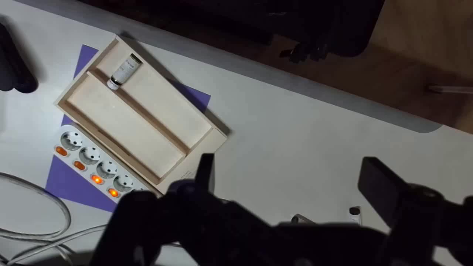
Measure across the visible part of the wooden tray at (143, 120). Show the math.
Real span: about 18.4 cm
Edges: (112, 152), (171, 85)
Apparent span = sqrt((171 - 112)^2 + (152 - 85)^2) = 89 px
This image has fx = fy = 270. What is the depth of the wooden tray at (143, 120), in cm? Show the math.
Distance from the camera = focal length * real span / apparent span = 270 * 18.4 / 89 = 55.8 cm
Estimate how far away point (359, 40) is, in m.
0.593
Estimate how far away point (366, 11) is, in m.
0.576
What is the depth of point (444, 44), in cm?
139.8
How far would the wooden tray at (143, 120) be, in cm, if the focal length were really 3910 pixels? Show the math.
Distance from the camera = focal length * real span / apparent span = 3910 * 18.4 / 89 = 808.4 cm
